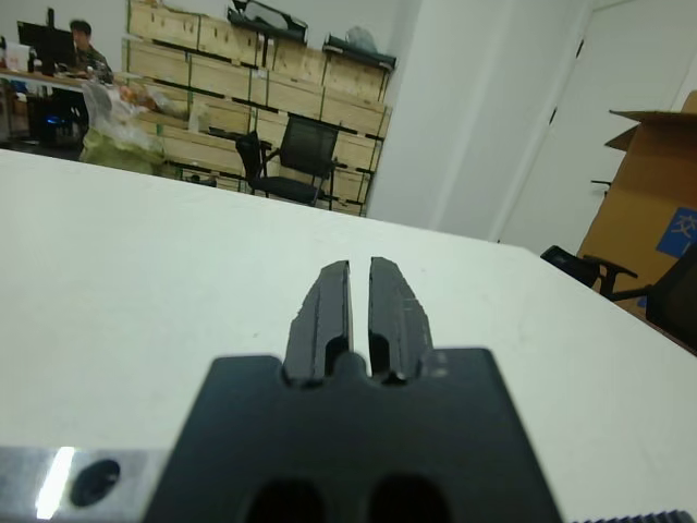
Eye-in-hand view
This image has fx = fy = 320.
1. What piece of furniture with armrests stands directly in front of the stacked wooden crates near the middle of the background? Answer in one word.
Chair
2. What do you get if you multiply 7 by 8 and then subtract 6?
You get 50, because 7 times 8 is 56 and 56 minus 6 is 50.
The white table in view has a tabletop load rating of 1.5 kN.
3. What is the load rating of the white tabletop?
1.5 kN
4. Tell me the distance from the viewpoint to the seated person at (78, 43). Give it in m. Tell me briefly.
The seated person at (78, 43) sits 2.57 meters from the camera.
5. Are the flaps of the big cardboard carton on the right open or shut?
Open
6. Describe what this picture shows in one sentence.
A dark two-fingered gripper reaches over a bare white tabletop in a room with stacked wooden crates, black office chairs, a cardboard box and a person at a desk in the background.
